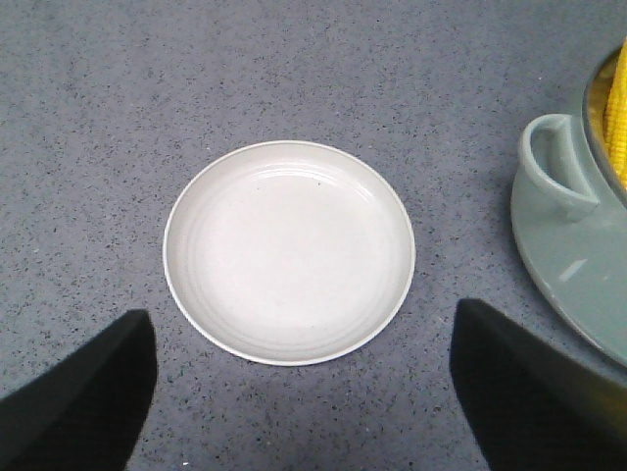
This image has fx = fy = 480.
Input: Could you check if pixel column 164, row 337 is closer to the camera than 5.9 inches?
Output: nope
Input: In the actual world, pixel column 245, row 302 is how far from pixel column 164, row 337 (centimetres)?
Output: 6.5
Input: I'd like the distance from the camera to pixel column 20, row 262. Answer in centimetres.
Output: 39.5
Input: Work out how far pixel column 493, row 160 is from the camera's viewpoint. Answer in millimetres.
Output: 468
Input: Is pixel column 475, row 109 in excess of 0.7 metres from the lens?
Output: nope
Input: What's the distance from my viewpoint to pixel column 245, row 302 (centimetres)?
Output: 37.3
